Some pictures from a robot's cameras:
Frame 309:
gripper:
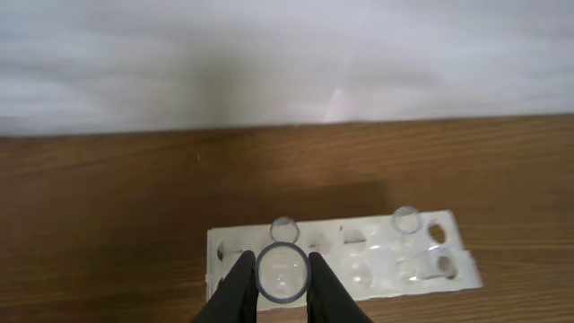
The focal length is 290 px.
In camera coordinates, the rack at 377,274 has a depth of 8 in.
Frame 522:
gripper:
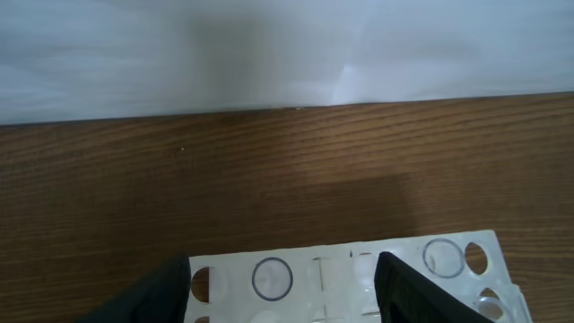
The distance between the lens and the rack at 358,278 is 6 in.
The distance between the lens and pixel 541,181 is 11 in.
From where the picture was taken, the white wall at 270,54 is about 9 in away.
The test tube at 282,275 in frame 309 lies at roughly 3 in from the camera.
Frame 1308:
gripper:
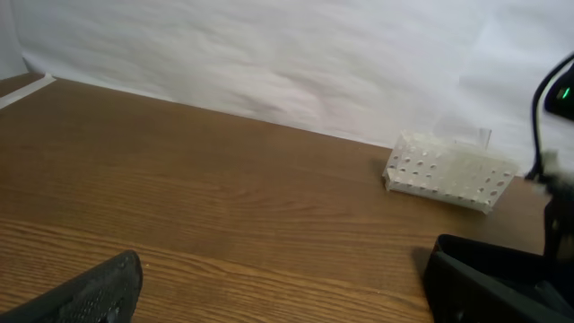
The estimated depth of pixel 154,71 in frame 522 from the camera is 9 in.
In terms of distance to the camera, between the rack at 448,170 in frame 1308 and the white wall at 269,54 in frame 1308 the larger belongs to the white wall.
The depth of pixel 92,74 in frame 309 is 10 in.
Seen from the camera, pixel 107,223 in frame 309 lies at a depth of 11 in.
